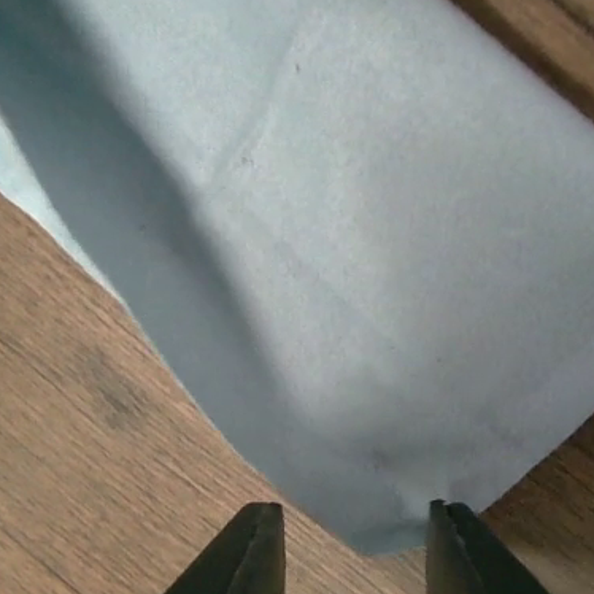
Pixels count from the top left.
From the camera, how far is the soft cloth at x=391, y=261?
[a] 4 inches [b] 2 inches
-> [a] 4 inches
